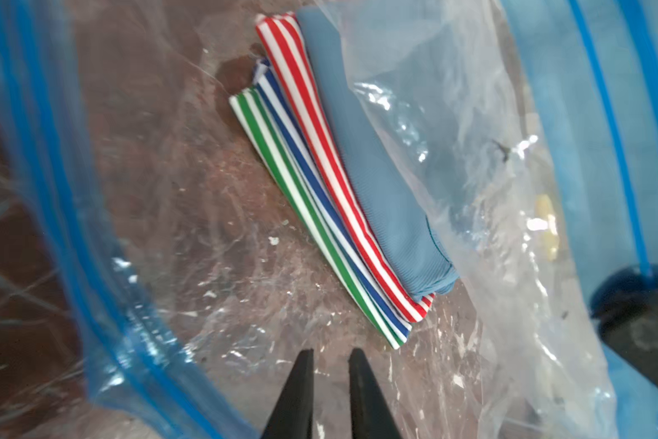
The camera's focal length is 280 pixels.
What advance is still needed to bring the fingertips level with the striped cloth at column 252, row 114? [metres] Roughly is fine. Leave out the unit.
0.09
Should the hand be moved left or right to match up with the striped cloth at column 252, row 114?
left
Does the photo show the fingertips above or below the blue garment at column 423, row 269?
below
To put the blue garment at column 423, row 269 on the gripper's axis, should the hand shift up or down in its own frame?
down
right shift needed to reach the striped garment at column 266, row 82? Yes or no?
no
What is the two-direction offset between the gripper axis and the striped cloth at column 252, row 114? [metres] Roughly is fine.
0.04 to the left, then 0.06 up
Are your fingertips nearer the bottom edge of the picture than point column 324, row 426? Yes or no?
no
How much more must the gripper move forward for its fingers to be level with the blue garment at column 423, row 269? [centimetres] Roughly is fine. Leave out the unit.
9
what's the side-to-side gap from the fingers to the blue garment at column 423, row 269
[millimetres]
65 to the right
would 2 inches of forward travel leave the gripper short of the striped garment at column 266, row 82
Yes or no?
yes
